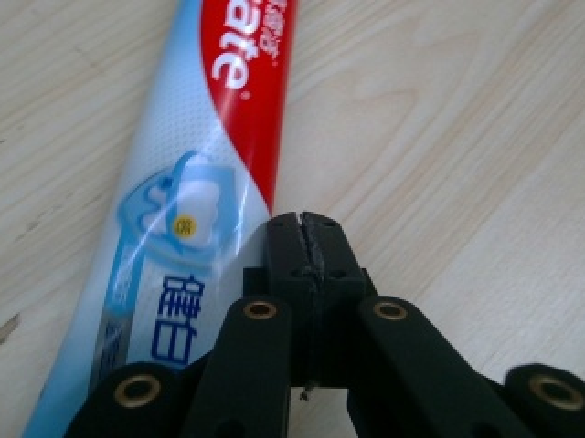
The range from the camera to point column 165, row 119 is 11 centimeters.
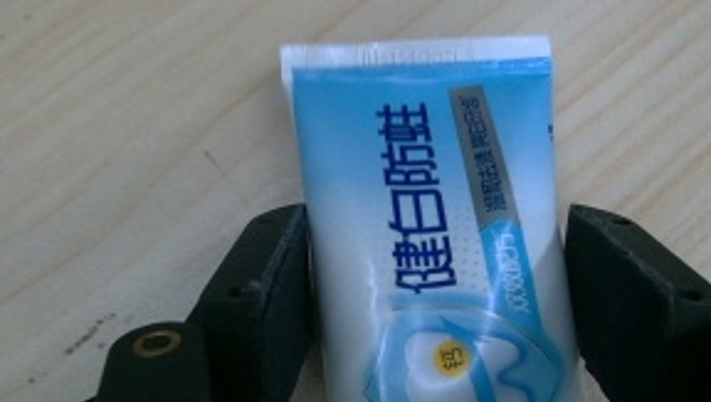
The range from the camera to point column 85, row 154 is 13 centimeters.
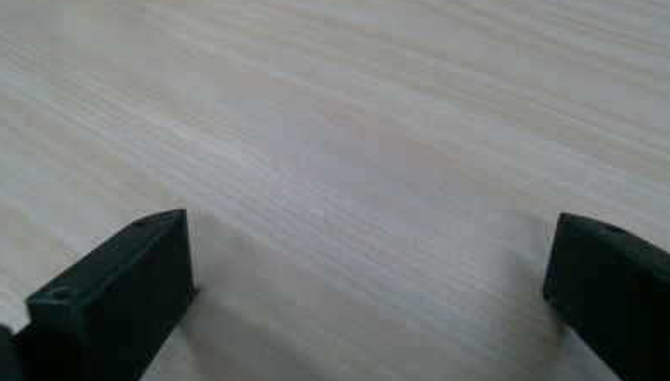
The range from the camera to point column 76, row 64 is 14 centimeters.
